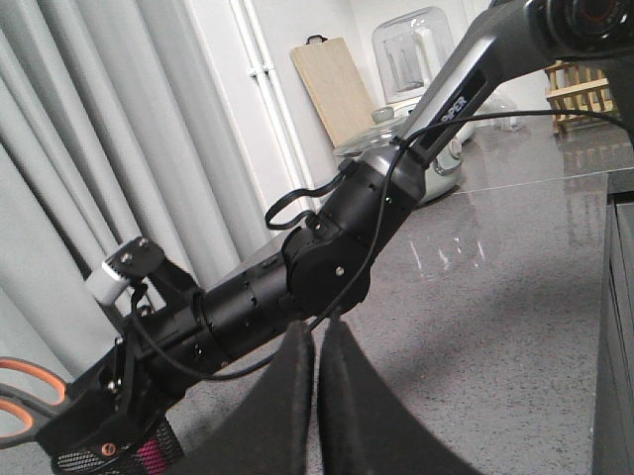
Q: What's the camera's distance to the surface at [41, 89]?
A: 27.2 inches
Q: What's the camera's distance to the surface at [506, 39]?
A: 12.7 inches
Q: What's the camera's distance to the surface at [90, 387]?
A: 14.2 inches
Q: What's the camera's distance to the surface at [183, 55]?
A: 34.7 inches
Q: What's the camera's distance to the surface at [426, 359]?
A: 19.6 inches
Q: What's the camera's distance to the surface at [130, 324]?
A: 14.7 inches
